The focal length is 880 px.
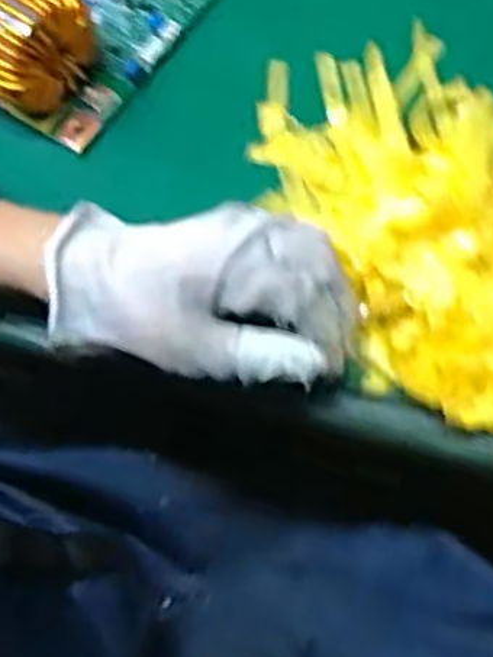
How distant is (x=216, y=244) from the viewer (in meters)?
0.388

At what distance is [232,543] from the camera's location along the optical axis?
1.907ft

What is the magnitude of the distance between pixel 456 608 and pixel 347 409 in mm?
148

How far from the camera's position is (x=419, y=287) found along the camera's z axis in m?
0.411

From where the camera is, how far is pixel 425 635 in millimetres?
487

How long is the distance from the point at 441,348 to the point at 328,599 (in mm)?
209

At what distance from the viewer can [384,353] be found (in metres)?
0.417

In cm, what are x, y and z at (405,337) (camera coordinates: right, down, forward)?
(7.6, 0.4, 41.5)

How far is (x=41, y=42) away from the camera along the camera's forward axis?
0.449 meters

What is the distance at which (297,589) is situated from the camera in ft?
1.800

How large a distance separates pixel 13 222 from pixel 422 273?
199 mm

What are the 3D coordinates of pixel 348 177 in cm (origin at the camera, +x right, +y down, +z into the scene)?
(5.4, -7.9, 45.8)

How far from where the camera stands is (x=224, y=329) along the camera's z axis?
0.391m

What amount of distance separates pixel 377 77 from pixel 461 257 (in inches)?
4.23

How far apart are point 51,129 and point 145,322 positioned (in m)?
0.156

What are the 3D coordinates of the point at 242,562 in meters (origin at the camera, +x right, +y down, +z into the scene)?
(-0.001, 0.151, 0.575)

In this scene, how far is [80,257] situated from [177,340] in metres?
0.070

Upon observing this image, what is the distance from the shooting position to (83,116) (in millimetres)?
491
